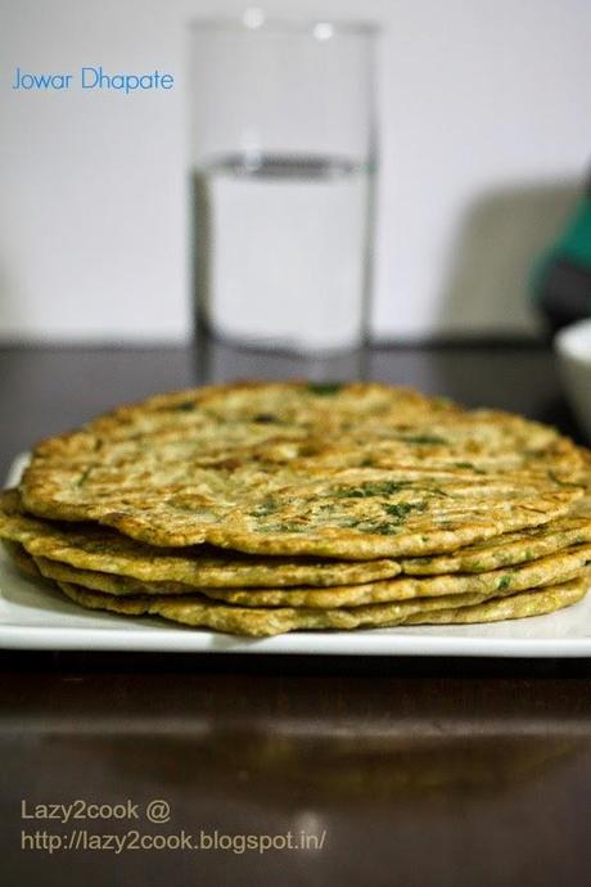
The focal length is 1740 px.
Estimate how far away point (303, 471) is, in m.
0.45
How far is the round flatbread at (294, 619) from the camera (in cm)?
39.3
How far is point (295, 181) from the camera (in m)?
0.67
